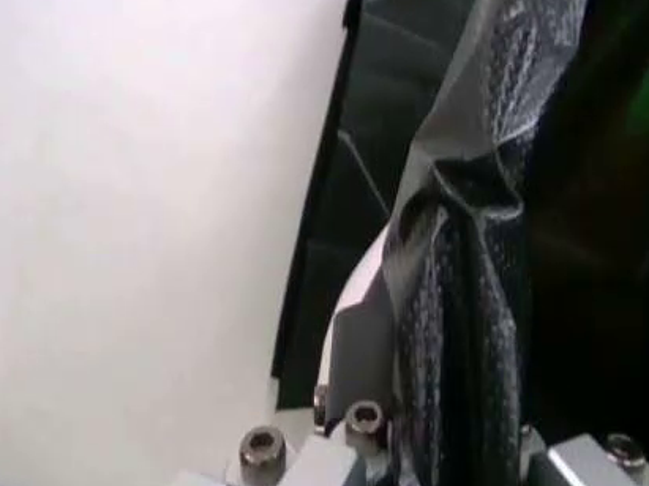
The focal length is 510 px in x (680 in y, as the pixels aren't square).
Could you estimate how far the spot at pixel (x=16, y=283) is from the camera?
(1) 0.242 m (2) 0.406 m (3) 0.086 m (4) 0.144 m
(2) 0.406 m
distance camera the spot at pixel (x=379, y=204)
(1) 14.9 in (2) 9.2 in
(1) 14.9 in
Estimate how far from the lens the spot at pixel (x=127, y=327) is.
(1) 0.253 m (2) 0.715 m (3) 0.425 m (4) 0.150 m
(3) 0.425 m
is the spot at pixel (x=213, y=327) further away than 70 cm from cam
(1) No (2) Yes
(1) No
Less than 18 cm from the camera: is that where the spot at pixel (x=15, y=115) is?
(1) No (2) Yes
(1) No
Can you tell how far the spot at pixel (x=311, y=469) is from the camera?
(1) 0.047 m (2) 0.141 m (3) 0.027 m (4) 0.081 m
(4) 0.081 m
